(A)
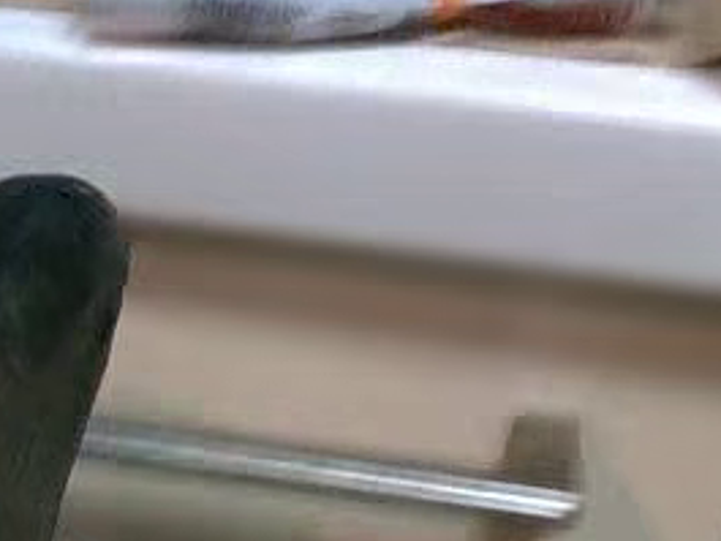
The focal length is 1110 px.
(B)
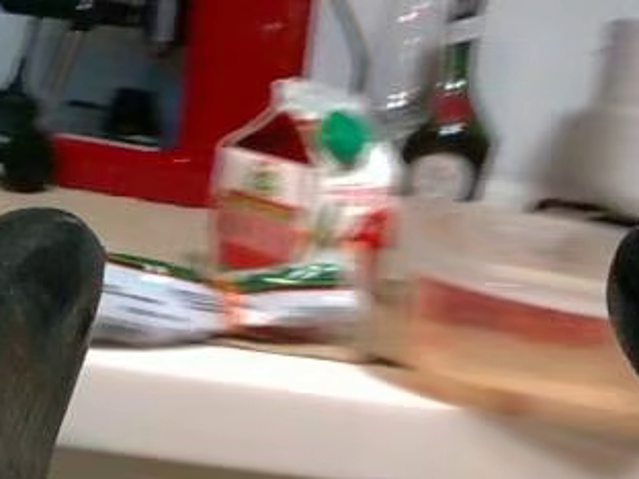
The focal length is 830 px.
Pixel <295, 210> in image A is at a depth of 245 millimetres.
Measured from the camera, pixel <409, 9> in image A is 233 millimetres away.
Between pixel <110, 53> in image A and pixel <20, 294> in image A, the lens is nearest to pixel <20, 294> in image A.
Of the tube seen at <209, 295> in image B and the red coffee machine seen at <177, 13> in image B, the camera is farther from the red coffee machine.
